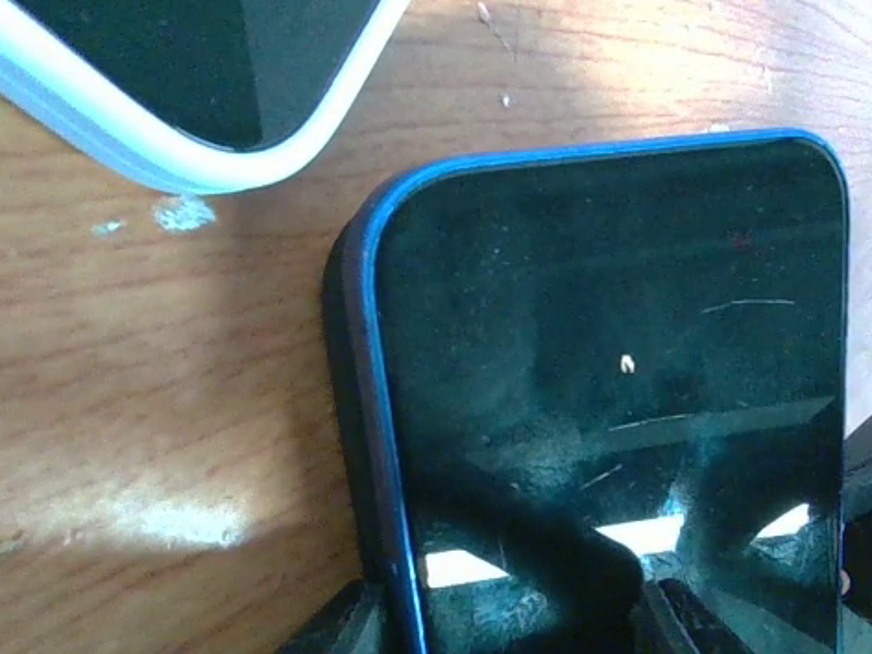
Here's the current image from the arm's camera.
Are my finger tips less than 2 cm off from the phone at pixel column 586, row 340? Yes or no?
no
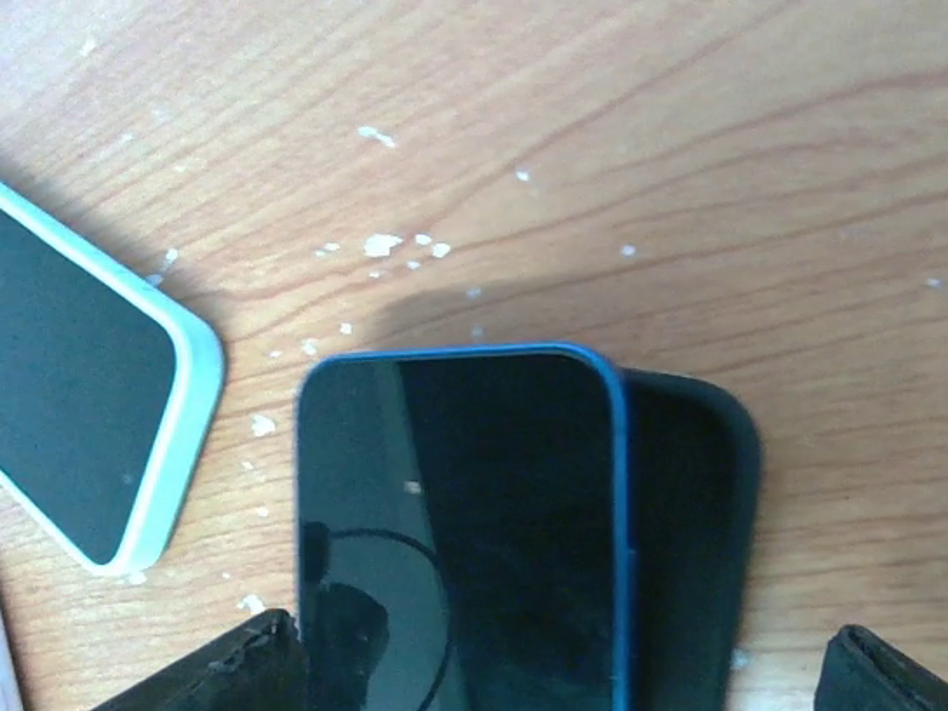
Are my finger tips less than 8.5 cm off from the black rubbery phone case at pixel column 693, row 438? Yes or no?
yes
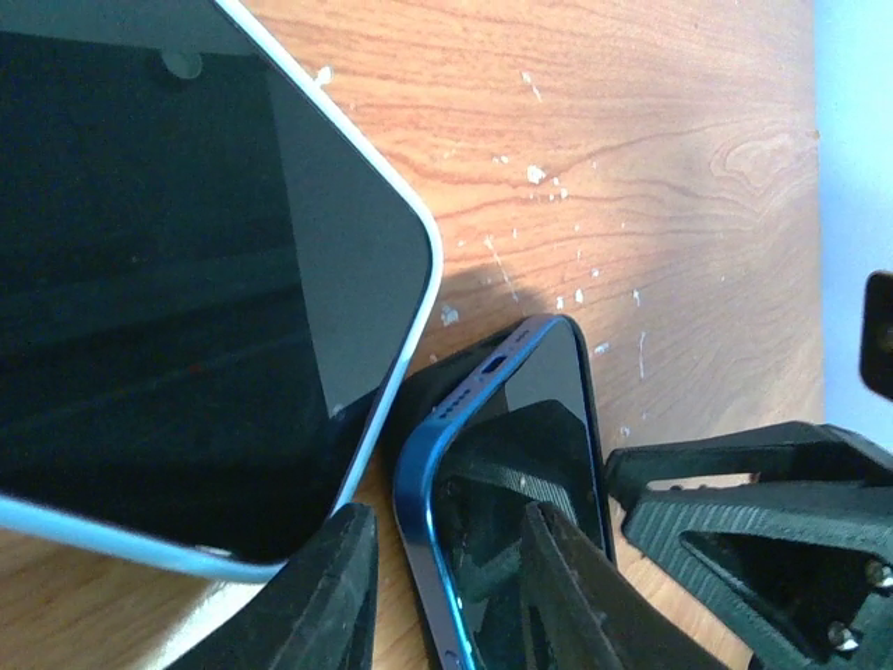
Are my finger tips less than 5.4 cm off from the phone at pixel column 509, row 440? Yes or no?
yes
